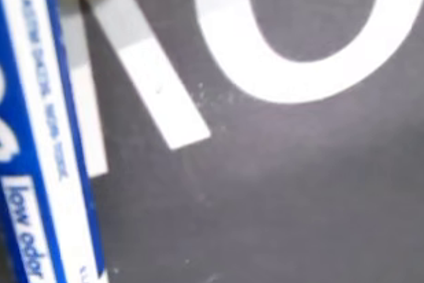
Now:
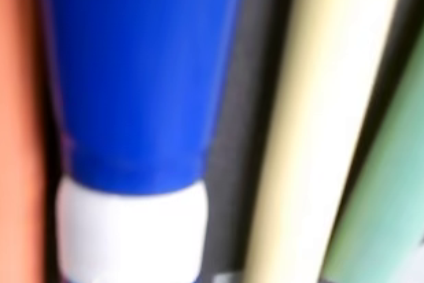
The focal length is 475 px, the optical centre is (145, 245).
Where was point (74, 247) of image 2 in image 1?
out of view
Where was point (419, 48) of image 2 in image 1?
out of view
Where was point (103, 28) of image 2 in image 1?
out of view
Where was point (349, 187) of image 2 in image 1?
out of view
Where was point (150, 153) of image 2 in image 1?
out of view
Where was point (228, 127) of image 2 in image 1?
out of view
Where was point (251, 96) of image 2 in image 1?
out of view
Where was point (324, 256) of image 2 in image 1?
out of view
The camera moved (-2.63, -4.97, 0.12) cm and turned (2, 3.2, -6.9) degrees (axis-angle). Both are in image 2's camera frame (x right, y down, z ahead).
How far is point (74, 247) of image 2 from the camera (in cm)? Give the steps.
Match in image 1: out of view, so can't triangulate
Depth ≈ 5.0 cm
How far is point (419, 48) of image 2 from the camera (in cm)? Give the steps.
Match in image 1: out of view, so can't triangulate
Depth ≈ 5.1 cm
